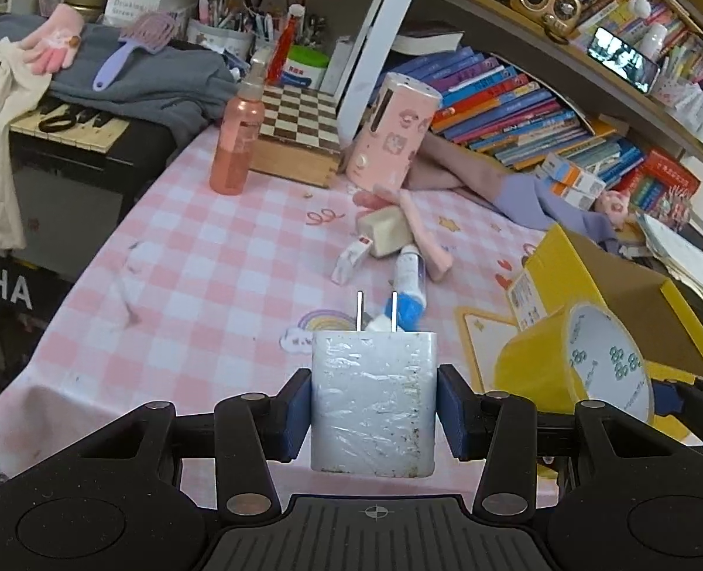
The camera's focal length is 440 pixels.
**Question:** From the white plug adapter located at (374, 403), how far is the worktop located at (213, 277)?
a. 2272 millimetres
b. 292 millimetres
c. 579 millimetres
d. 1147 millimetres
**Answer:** b

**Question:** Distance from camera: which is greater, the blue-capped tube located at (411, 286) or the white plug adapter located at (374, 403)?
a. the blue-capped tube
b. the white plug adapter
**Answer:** a

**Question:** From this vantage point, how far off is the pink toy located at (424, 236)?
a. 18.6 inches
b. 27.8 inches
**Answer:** a

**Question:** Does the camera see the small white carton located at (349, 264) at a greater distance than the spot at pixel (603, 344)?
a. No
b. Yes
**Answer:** b

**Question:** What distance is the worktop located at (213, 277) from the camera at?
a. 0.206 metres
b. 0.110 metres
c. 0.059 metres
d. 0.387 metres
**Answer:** d

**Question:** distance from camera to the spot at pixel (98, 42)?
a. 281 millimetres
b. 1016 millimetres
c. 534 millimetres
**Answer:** c

